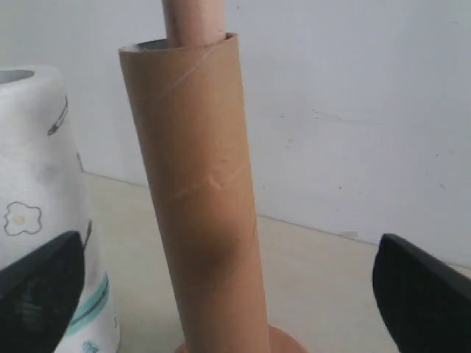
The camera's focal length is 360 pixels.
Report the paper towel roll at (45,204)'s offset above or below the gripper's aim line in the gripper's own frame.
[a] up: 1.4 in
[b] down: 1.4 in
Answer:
b
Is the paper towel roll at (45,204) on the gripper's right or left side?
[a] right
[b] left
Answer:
b
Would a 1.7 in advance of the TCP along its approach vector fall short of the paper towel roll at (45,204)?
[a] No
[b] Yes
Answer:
b
